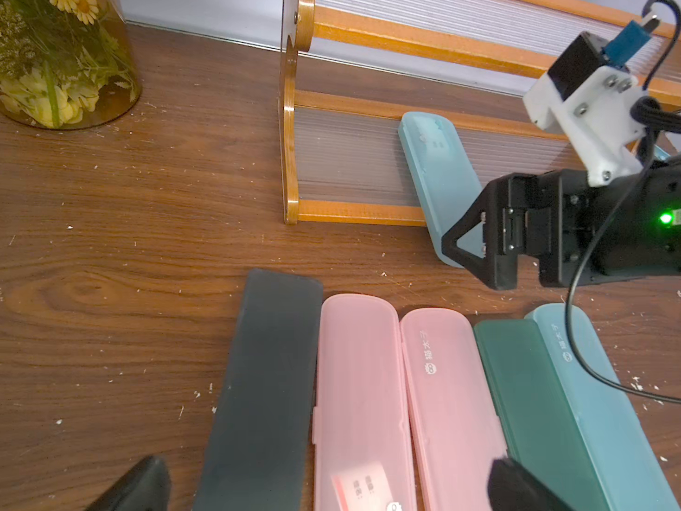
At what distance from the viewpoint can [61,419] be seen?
0.210 m

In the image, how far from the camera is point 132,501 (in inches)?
2.68

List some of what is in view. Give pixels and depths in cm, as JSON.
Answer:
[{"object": "black case", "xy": [264, 394], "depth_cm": 22.0}]

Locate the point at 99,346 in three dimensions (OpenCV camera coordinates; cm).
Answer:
(-19.0, 6.7, 23.9)

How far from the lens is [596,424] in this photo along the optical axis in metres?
0.278

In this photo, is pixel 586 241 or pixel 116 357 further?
pixel 116 357

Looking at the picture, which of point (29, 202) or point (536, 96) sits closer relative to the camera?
point (536, 96)

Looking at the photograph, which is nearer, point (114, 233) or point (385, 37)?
point (385, 37)

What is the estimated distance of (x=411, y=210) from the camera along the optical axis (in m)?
0.358

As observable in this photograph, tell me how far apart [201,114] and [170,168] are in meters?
0.091

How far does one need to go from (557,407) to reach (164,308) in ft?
1.180

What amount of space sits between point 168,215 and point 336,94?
0.972 ft

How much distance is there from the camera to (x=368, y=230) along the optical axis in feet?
1.173

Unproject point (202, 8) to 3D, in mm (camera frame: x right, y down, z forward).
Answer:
(-199, -330, 480)

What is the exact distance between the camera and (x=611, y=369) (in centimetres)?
31.6

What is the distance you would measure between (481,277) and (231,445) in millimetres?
204

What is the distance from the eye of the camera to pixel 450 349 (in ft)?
0.928

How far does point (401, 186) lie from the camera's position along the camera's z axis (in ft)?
1.272
